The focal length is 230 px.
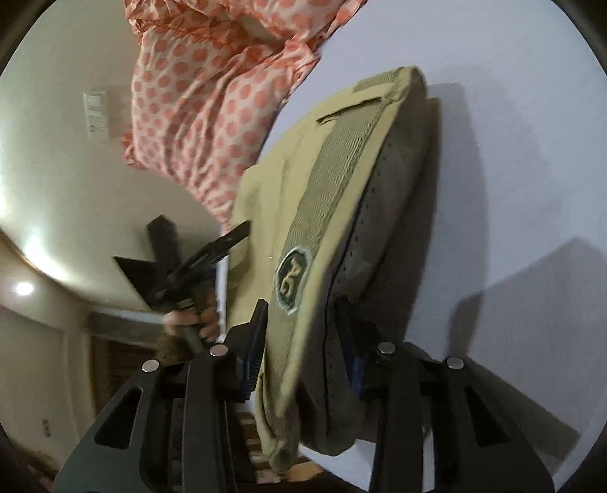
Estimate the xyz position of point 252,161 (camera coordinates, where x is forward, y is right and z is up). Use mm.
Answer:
(400, -91, 155)

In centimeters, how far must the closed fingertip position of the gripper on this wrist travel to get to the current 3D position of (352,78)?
18.3

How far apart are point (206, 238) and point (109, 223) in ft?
1.714

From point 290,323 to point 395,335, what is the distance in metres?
0.051

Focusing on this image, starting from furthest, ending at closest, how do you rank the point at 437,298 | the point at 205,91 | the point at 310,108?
the point at 205,91 > the point at 310,108 > the point at 437,298

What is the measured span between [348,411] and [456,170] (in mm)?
121

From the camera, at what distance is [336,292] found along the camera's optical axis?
0.312ft

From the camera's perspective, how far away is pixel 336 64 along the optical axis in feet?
0.597

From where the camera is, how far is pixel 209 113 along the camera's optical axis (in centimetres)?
37.3

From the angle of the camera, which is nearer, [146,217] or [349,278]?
[349,278]

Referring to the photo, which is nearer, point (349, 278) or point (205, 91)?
point (349, 278)

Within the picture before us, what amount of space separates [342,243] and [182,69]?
0.468 m

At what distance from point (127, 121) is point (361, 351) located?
2.381 feet

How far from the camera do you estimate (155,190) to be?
0.712 meters

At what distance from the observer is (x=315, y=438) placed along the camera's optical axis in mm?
91

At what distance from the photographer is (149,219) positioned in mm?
852

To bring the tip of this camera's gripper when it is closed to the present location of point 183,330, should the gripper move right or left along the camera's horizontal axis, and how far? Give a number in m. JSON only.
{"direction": "left", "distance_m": 0.181}

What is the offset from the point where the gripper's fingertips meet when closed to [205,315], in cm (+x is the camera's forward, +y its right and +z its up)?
(18.3, -14.5, -6.4)

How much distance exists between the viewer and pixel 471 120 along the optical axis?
0.069 m

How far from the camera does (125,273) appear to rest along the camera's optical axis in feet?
3.005

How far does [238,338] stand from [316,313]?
0.108 feet

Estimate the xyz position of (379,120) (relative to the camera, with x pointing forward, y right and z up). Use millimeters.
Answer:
(81, 31, 51)

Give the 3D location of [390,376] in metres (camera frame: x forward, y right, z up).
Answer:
(0.062, 0.028, -0.041)

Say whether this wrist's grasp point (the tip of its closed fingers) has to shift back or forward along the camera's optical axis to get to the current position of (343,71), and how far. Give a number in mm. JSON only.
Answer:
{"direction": "forward", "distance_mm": 39}

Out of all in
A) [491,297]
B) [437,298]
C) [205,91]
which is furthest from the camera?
[205,91]

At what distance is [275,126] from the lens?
33.3 cm

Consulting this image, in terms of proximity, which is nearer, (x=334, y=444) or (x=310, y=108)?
(x=334, y=444)
